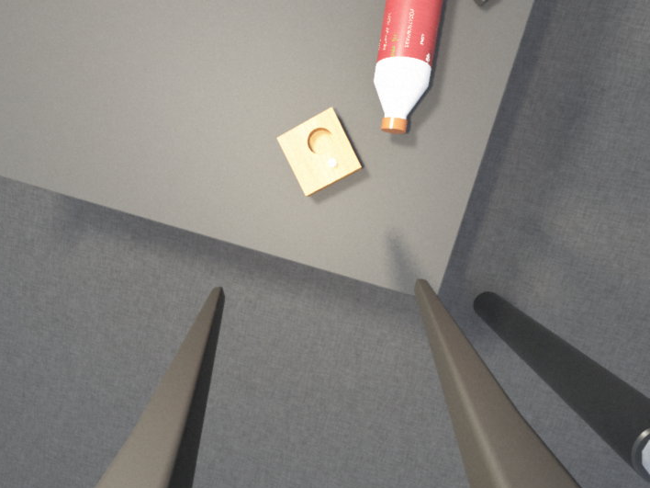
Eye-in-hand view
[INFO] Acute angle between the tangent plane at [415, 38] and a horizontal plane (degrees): 12
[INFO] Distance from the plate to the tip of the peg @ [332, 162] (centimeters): 0.7
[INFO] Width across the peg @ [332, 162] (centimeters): 1.0
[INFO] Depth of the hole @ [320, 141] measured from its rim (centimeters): 1.8
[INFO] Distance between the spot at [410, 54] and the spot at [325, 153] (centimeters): 14.9
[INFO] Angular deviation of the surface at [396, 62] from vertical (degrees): 71
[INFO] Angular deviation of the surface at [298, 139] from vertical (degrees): 90
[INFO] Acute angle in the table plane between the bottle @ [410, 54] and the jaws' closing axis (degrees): 80
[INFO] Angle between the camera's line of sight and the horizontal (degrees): 81
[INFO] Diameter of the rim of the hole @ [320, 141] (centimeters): 3.4
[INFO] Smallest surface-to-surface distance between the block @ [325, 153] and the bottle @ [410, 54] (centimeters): 4.1
